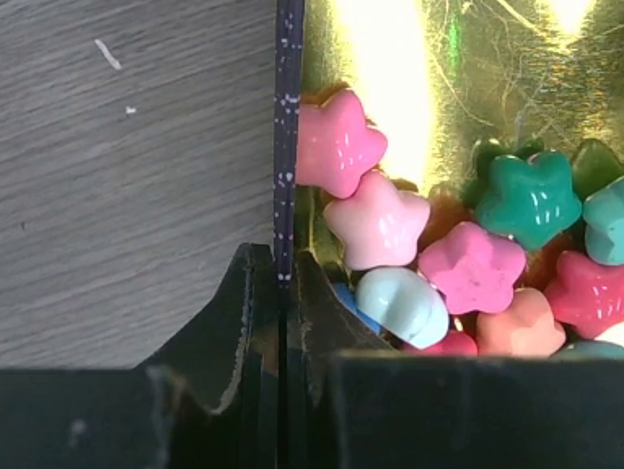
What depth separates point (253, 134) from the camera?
19.3 cm

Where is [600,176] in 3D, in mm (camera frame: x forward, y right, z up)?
(187, 84, 17)

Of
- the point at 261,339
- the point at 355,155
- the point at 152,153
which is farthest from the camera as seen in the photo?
the point at 152,153

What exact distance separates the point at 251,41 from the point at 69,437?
16.9 centimetres

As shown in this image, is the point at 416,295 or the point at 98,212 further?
the point at 98,212

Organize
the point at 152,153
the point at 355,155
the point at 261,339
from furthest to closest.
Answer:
the point at 152,153 > the point at 355,155 > the point at 261,339

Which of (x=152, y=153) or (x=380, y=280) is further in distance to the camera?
(x=152, y=153)

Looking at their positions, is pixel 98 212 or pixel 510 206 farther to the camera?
pixel 98 212

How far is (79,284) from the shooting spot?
0.663 feet

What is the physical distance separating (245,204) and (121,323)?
0.182ft

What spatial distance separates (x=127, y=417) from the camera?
3.3 centimetres

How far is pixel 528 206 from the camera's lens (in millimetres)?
172

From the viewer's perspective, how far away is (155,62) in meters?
0.187

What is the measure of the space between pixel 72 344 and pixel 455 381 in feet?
0.635

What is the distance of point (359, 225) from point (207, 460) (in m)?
0.123

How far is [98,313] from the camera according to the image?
20.4cm

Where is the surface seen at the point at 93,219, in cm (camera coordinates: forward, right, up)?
(19.8, -6.8, 0.5)

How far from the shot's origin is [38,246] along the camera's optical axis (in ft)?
0.653

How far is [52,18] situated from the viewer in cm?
18.4

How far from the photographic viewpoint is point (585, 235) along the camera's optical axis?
187mm

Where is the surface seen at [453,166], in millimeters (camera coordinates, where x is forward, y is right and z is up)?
(183, 40, 19)

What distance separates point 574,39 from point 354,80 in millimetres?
63

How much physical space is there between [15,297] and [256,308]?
0.129 m
